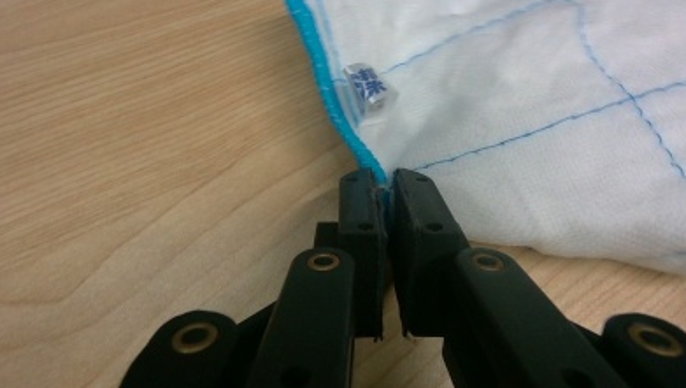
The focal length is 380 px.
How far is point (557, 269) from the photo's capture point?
0.104m

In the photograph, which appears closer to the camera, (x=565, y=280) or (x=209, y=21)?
(x=565, y=280)

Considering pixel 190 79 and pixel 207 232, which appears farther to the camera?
pixel 190 79

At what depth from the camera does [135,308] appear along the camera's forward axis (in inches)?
4.06

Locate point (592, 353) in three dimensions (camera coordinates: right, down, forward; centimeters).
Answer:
(3.3, 2.1, 5.0)

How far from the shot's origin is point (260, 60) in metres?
0.143

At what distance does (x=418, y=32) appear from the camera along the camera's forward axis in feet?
0.462

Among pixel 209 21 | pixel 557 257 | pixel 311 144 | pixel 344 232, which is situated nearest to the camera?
pixel 344 232

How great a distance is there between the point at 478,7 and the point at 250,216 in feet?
0.395

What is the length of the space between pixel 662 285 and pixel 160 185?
0.151 m

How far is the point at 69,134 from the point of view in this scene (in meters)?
0.128

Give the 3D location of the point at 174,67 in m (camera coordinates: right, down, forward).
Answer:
(-0.063, -0.047, 0.141)

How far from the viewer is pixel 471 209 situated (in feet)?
0.327

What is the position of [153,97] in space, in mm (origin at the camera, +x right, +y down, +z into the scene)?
(-67, -34, 135)

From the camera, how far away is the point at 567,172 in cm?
10.1

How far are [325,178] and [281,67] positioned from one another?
0.164 feet

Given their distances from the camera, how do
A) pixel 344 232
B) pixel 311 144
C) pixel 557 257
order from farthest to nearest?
pixel 311 144, pixel 557 257, pixel 344 232

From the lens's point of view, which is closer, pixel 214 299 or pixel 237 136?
pixel 214 299

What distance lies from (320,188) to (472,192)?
0.046 m

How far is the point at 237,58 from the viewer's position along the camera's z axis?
143mm

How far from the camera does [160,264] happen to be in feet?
0.356

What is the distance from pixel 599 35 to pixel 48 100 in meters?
0.199
